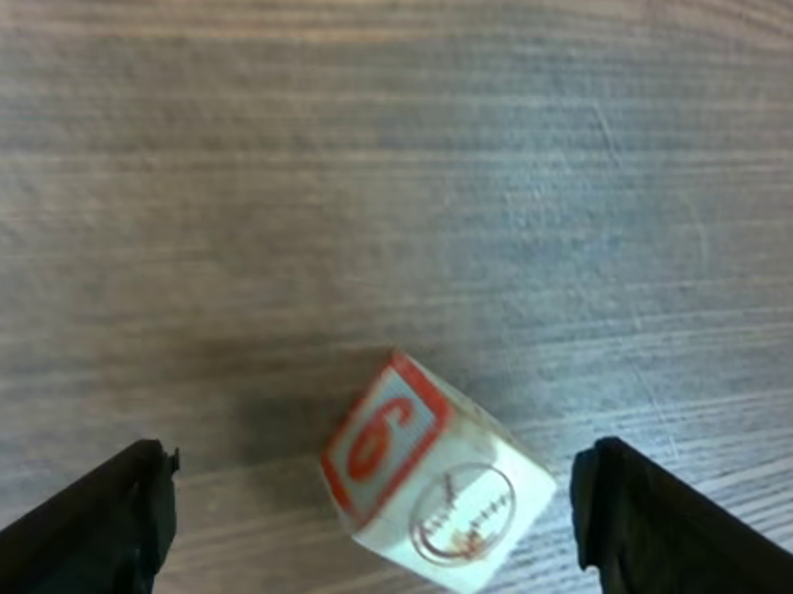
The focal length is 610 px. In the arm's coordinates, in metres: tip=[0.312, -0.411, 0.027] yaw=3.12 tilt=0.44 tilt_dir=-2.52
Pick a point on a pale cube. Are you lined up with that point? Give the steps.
Pale cube: pixel (438, 476)
Where the gripper would land: (322, 391)
Error right in the picture ≈ 0.012 m
Error up in the picture ≈ -0.005 m
Picture right, in the arm's axes = (cos(yaw), sin(yaw)) = (cos(3.12), sin(3.12)) = (-1.000, 0.022)
Picture up, in the arm's axes = (-sin(yaw), cos(yaw)) = (-0.022, -1.000)
Move = error right × picture right + error up × picture up = 0.012 × (-1.000, 0.022) + (-0.005) × (-0.022, -1.000) = (-0.012, 0.005) m
Goal = tip + move = (0.312, -0.411) + (-0.012, 0.005) = (0.300, -0.406) m
Distance to move = √((-0.012)² + 0.005²) = 0.013 m
Lined up (within 0.02 m)? 0.013 < 0.02, so yes
